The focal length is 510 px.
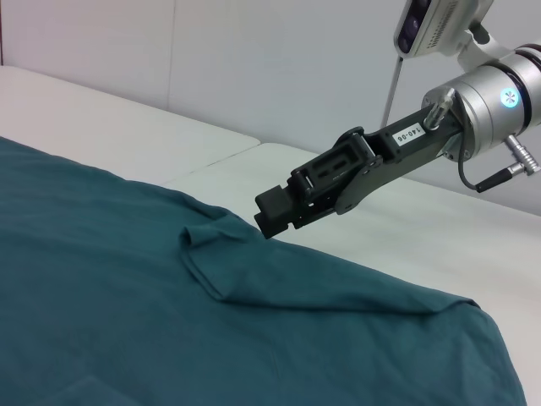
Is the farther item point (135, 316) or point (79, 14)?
point (79, 14)

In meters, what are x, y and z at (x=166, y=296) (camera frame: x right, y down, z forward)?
(-0.075, 0.069, 0.395)

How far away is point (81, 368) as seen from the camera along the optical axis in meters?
0.312

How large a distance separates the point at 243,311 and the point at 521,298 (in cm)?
27.8

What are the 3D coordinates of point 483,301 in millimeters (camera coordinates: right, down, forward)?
(199, 87, 474)

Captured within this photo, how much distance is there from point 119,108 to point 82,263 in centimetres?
53.9

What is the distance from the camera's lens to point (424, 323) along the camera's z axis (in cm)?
41.1

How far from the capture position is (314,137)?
835 millimetres

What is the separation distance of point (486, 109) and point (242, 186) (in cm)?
32.3

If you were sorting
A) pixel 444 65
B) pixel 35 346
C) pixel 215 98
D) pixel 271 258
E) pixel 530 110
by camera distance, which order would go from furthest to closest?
pixel 215 98
pixel 444 65
pixel 271 258
pixel 530 110
pixel 35 346

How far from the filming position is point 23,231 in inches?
17.75

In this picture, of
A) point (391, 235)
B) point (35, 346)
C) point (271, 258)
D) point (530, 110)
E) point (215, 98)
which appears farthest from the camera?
point (215, 98)

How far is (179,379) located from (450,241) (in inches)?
15.18

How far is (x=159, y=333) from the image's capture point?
35.3 cm

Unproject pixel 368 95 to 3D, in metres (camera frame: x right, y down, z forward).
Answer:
(0.156, -0.168, 0.779)

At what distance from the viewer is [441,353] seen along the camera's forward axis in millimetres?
380

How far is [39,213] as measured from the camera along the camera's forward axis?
488mm

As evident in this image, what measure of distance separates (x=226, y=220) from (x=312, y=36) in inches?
16.56

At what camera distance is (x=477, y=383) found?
35.6cm

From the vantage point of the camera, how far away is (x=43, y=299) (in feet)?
1.210

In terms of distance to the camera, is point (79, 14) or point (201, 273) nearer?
point (201, 273)

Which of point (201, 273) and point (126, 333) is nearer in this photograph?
point (126, 333)

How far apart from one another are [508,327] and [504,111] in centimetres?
18.1
